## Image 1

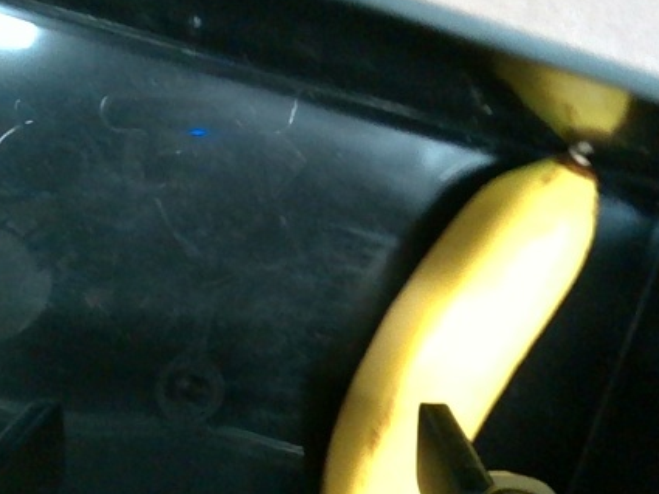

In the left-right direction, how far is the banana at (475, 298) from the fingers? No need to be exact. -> 0.07 metres right, approximately.
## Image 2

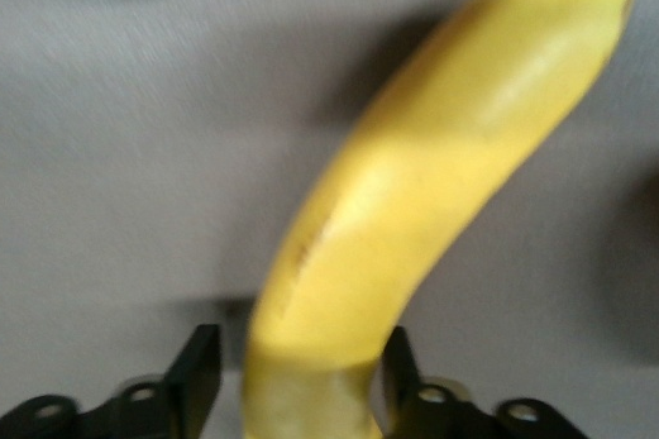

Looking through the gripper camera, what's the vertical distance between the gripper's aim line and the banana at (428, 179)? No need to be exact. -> Go 0.07 metres up.
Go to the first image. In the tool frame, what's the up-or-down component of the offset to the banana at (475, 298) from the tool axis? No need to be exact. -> Approximately 0.04 metres up.
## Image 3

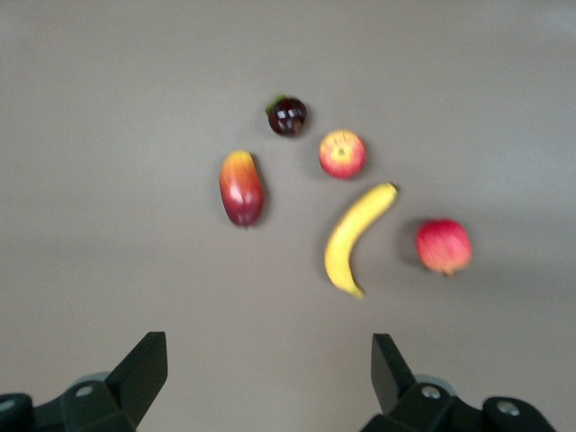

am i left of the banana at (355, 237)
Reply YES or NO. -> YES
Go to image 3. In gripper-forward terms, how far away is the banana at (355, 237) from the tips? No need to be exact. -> Approx. 0.39 metres.
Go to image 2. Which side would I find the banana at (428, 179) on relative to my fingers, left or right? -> Confirmed: right.
